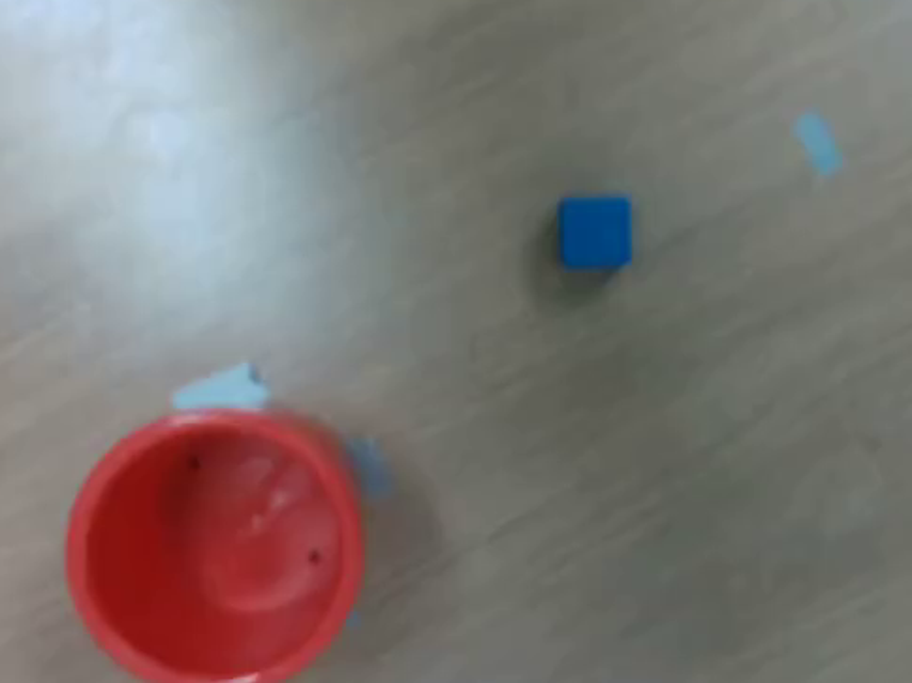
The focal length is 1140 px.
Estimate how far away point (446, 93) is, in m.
0.44
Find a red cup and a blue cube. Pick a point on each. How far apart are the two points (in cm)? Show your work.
Red cup: pixel (213, 544), depth: about 44.7 cm
Blue cube: pixel (593, 224), depth: about 42.4 cm
Offset across the image: about 19.0 cm
Depth offset = 44.7 - 42.4 = 2.3 cm
Total distance = sqrt(offset across the image^2 + depth offset^2) = sqrt(19.0^2 + 2.3^2) = 19.1 cm
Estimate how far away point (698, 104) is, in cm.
44.8
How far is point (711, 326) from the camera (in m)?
0.46
